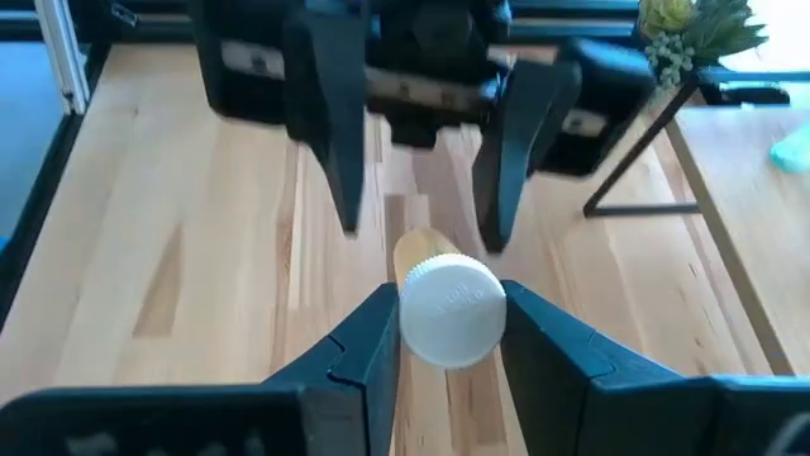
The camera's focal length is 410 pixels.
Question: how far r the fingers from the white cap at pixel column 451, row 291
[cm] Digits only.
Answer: 1.6

